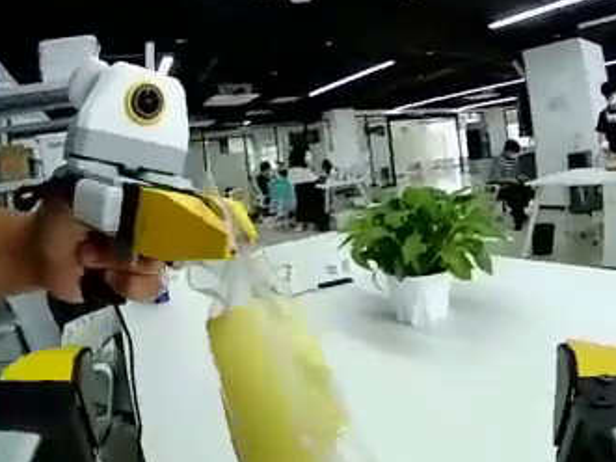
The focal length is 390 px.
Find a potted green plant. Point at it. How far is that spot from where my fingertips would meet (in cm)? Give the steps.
Where the fingertips would meet: pixel (357, 339), depth ≈ 12.8 cm
Potted green plant: pixel (421, 239), depth ≈ 80.1 cm
Forward = object depth - fingertip depth = 80.1 - 12.8 = 67.3 cm
Right of the fingertips ≈ 19.2 cm
Down from the fingertips ≈ 7.0 cm
Total distance = √(forward² + right² + down²) = √(67.3² + 19.2² + 7.0²) = 70.3 cm
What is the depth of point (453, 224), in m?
0.797
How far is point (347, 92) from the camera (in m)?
5.842
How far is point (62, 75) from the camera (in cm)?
200.7
